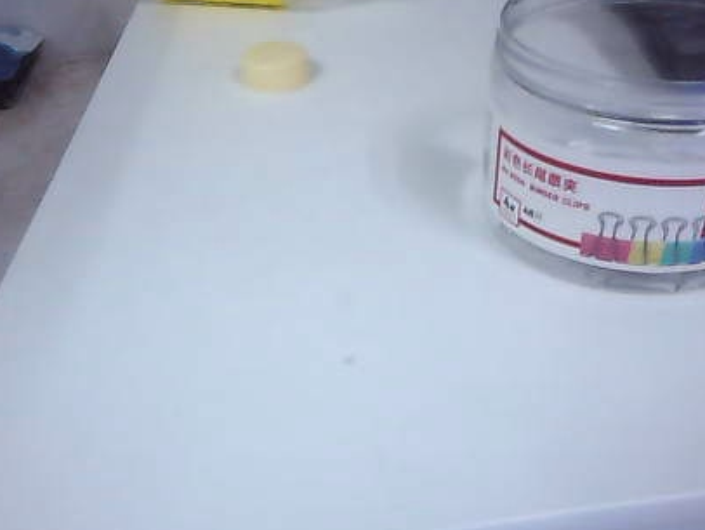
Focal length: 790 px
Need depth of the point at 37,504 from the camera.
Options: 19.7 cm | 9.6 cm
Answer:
19.7 cm
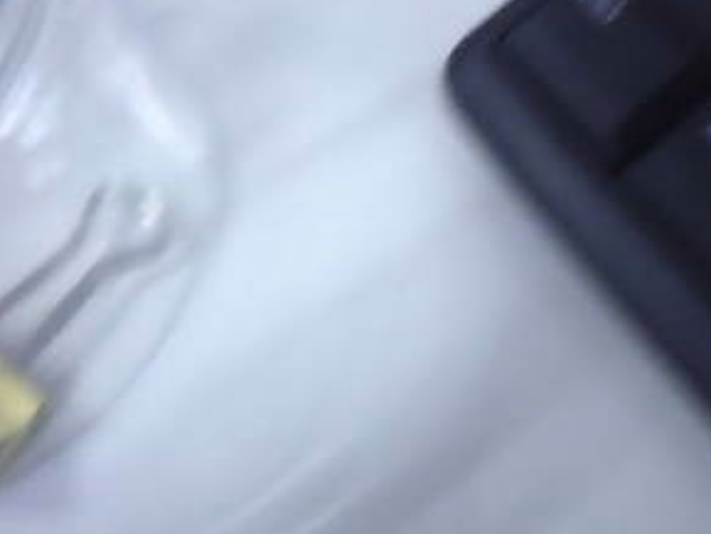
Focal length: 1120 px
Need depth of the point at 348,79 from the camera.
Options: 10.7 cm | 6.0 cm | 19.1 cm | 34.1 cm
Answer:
19.1 cm
